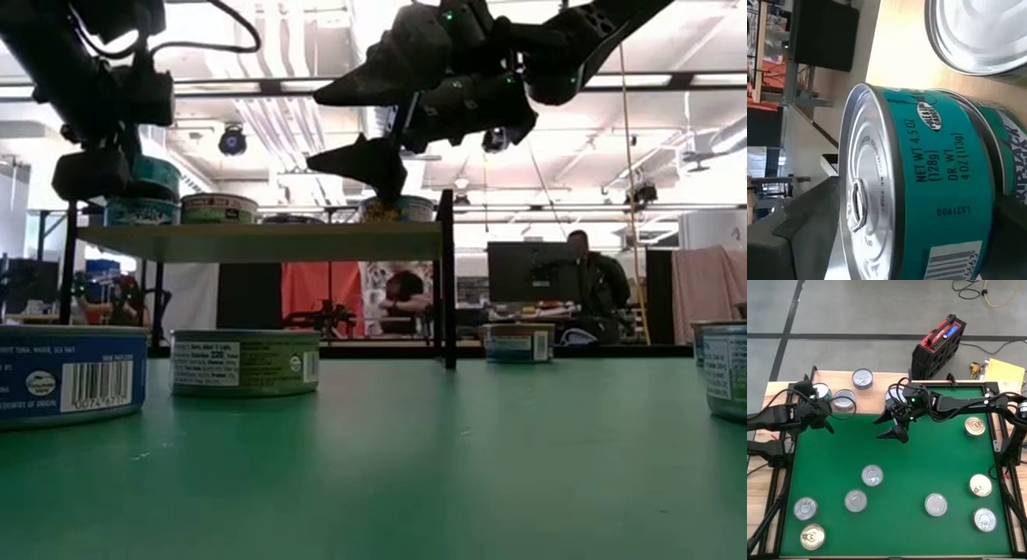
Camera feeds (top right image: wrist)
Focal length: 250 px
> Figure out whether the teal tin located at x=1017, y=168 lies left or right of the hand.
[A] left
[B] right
B
